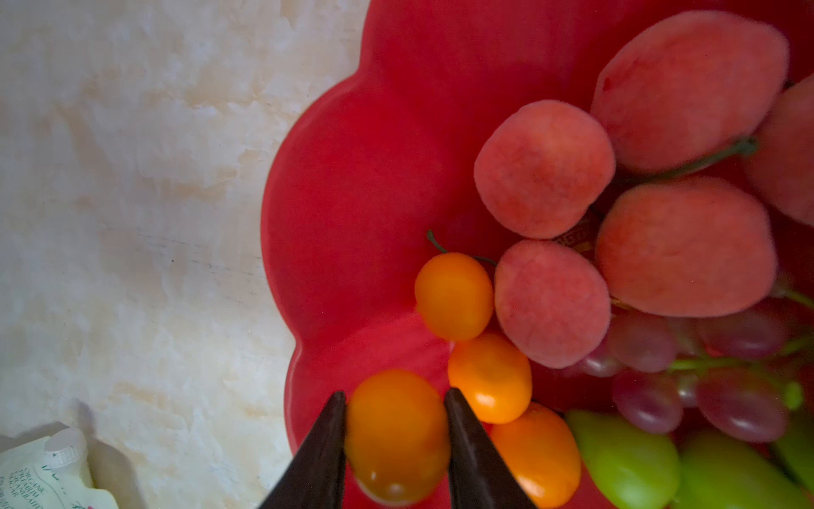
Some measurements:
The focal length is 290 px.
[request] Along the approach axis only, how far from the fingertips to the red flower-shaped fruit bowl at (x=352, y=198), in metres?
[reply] About 0.044 m
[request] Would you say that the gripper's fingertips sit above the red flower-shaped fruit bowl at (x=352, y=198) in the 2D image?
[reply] No
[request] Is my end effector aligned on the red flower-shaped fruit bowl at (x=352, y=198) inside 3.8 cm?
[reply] No
